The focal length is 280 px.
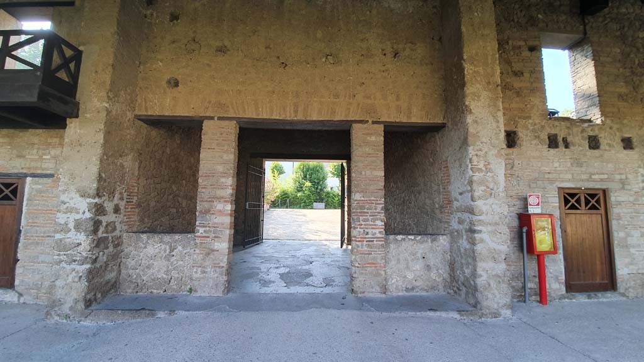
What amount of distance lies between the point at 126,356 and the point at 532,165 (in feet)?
20.8

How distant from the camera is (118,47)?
13.5ft

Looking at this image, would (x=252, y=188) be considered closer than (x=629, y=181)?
No

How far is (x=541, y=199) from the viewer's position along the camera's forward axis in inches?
187

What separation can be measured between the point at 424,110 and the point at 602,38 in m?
3.89

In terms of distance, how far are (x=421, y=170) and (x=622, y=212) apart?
3.46m

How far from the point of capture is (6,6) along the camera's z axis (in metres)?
4.67

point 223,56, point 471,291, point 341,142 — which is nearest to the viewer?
point 471,291

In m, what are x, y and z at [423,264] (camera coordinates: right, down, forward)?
(1.67, 1.37, 4.51)

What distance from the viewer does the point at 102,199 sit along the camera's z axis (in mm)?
3900

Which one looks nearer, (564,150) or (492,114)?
(492,114)

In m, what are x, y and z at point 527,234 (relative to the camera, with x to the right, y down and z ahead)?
(3.32, 0.87, 4.45)

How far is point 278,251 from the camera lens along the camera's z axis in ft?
25.5

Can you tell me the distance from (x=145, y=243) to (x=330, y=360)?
340 centimetres

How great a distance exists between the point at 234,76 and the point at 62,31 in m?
2.90

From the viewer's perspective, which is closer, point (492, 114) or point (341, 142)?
point (492, 114)

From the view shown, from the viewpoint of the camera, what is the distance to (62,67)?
12.4ft

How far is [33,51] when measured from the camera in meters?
14.1

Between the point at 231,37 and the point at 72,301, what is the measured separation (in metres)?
4.55

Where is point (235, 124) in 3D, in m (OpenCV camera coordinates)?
(-1.43, -0.93, 4.55)

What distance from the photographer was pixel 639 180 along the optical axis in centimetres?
498

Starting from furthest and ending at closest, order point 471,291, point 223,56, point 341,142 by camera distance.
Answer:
1. point 341,142
2. point 223,56
3. point 471,291

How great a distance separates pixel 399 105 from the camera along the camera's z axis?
15.3 feet
